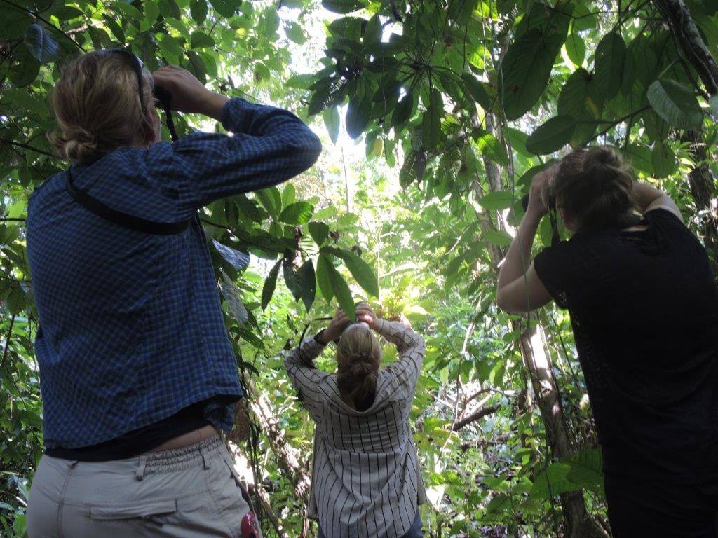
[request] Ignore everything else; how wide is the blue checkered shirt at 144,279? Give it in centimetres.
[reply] 44.4
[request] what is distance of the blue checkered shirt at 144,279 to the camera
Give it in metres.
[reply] 1.809
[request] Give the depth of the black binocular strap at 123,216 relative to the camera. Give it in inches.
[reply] 71.1
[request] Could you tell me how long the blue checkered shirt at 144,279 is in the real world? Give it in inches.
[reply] 31.4
